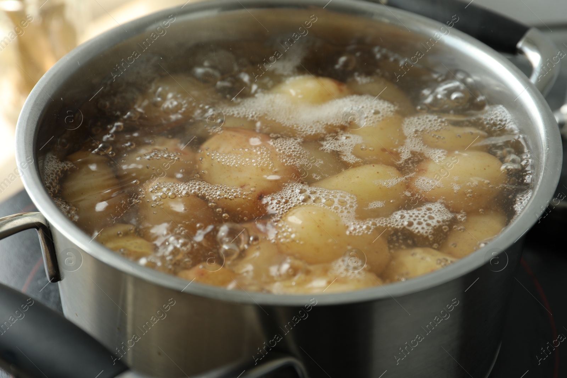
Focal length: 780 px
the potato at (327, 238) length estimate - 5.0 cm
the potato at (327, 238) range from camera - 33.9 cm
